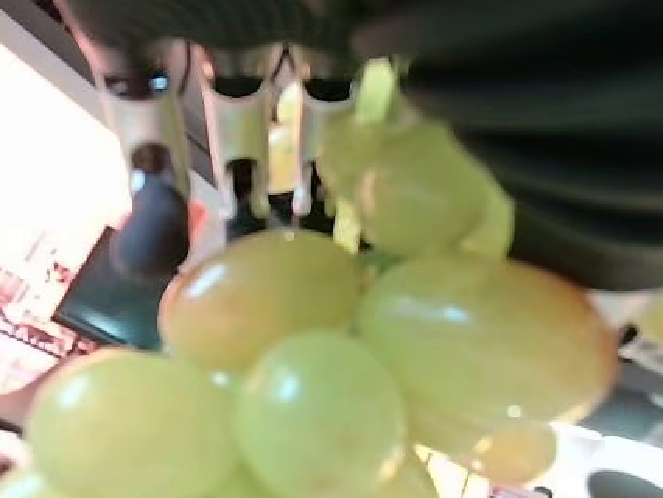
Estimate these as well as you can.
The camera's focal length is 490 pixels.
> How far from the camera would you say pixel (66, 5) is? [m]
0.079 meters
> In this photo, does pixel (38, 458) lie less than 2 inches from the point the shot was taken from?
no
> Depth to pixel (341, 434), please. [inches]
2.6 inches
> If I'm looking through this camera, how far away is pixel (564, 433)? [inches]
4.5 inches
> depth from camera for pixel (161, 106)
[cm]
10.2 centimeters
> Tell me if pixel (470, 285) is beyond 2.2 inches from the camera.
yes
